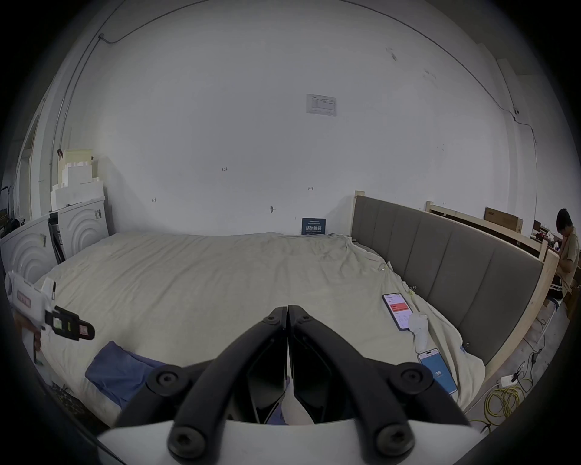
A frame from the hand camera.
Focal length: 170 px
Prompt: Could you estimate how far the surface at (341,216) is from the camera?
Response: ~49.5 inches

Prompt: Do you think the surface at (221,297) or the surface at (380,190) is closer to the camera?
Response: the surface at (221,297)

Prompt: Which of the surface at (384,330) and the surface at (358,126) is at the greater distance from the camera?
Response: the surface at (358,126)

